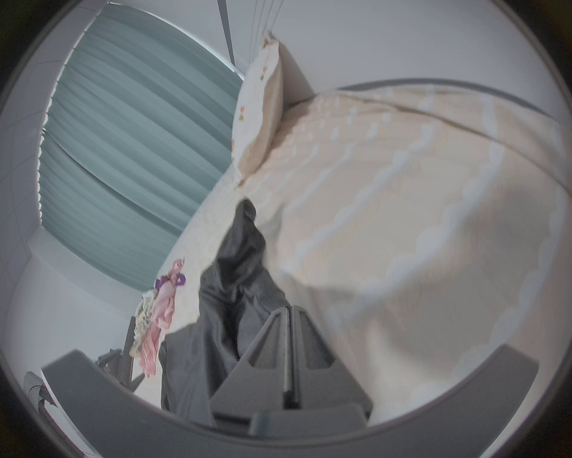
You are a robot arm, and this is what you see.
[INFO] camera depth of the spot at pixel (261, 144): 40 centimetres
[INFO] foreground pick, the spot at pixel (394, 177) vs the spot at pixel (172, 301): the spot at pixel (394, 177)
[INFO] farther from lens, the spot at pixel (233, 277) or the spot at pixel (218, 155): the spot at pixel (218, 155)
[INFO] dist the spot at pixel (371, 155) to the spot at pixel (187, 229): 121 centimetres
